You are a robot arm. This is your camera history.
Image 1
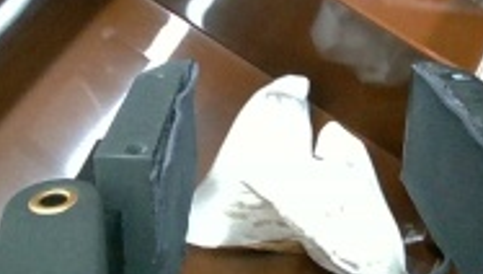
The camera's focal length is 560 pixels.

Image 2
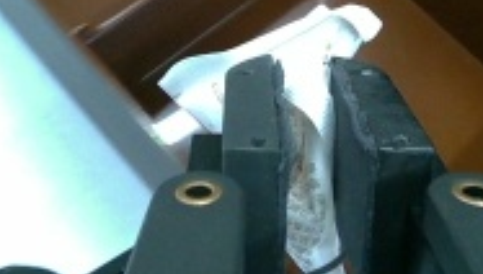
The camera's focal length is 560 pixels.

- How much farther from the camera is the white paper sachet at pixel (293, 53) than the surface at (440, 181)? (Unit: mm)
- 37 mm.
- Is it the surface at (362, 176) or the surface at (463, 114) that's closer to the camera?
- The surface at (362, 176).
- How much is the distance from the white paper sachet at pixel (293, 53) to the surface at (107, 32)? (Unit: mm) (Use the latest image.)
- 60 mm.
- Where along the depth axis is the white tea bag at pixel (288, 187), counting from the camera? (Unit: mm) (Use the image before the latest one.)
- 122 mm.
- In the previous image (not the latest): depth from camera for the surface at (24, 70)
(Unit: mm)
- 145 mm.
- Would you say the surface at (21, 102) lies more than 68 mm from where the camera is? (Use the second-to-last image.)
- Yes.
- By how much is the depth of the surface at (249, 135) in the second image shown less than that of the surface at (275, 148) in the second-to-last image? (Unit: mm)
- 45 mm.
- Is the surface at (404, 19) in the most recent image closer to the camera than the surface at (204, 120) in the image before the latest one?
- No.
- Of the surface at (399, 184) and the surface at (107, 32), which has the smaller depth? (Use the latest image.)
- The surface at (399, 184).
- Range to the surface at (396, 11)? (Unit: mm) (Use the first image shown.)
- 161 mm.
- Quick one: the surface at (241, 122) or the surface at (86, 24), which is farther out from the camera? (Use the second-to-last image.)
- The surface at (86, 24).
